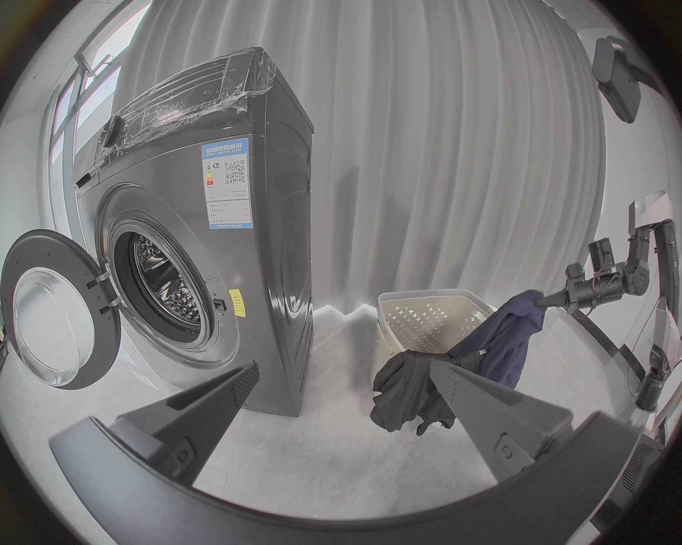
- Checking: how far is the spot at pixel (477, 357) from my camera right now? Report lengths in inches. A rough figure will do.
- 14 in.
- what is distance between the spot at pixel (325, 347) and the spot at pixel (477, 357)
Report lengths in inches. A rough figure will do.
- 23 in.
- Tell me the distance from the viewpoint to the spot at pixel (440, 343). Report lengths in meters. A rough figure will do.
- 0.69 m.
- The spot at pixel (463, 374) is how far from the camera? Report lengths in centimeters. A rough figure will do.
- 7 cm.
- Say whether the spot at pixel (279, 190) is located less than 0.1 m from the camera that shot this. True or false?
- False.
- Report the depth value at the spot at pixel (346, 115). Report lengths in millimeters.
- 574 mm.
